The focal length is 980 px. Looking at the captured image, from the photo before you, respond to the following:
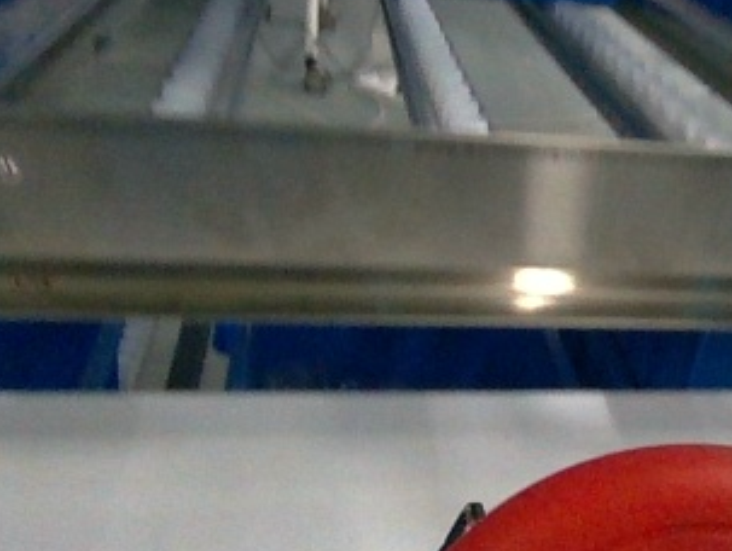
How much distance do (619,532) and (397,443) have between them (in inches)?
17.99

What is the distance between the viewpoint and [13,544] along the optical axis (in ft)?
1.511

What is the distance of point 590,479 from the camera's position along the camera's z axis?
71mm

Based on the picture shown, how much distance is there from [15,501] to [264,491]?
109 mm

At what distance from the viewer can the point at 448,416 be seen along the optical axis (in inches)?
21.15

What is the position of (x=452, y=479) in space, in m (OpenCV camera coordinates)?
(0.044, 0.104, 0.499)

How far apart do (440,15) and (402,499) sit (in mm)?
470

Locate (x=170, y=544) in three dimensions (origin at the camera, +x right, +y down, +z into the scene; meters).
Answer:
(-0.086, 0.121, 0.461)

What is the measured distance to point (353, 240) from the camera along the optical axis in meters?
0.455

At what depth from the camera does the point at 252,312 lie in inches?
18.36

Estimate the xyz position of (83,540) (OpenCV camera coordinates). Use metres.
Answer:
(-0.123, 0.118, 0.463)

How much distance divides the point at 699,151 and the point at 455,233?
11.9cm

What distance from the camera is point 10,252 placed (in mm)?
451

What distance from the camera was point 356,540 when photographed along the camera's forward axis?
466 millimetres

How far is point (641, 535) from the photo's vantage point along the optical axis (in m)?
0.067

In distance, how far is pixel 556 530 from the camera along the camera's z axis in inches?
2.75

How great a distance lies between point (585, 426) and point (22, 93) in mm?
325
